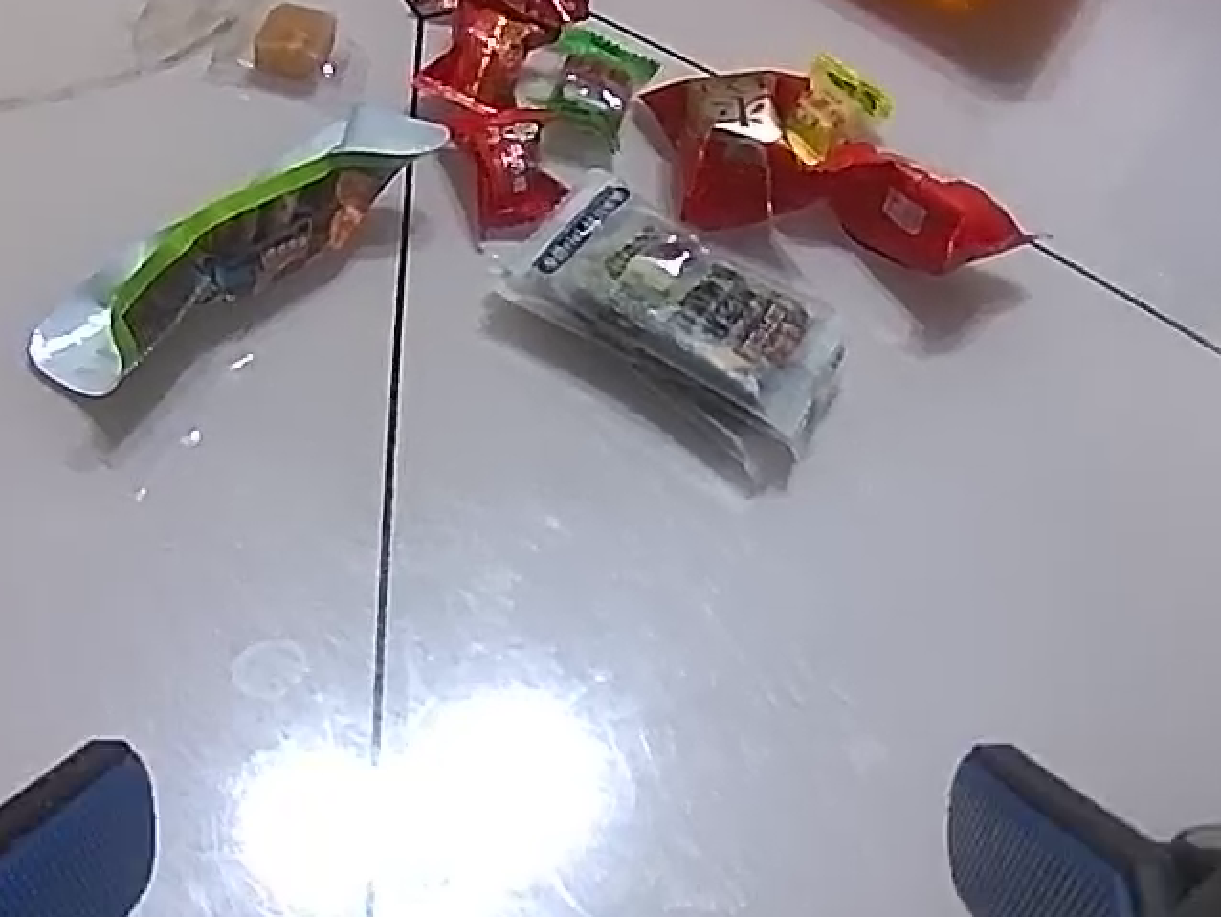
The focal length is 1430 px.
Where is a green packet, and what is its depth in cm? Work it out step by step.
Pixel: (307, 209)
Opposite edges: (36, 370), (434, 126)
Apparent span = √((434 − 36)² + (370 − 126)²) = 467 px
Real span ≈ 12.0 cm
Distance from the camera = focal length × real span / apparent span = 1430 × 12.0 / 467 = 36.7 cm
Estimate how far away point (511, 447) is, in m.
0.35
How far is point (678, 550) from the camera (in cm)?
34.3
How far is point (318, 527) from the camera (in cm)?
32.9
